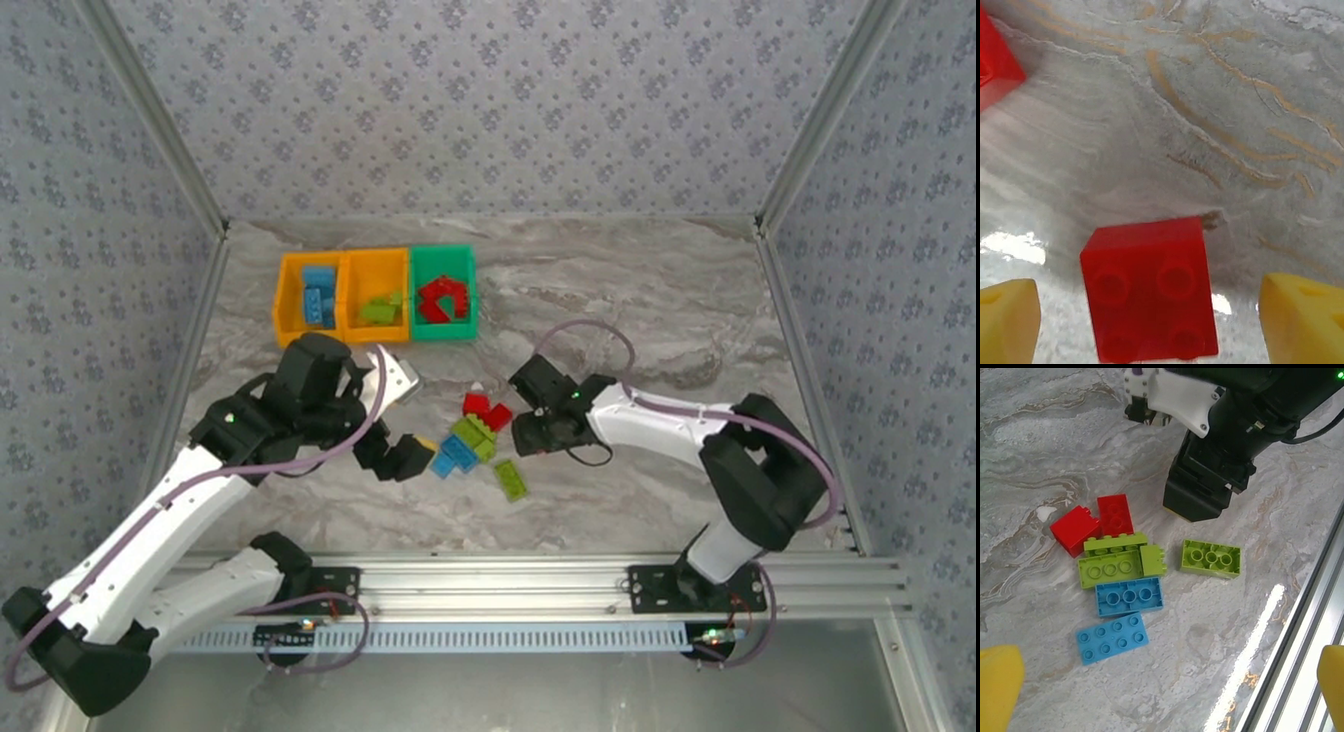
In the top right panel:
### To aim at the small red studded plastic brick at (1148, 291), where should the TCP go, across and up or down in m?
0.000 to the left, 0.006 up

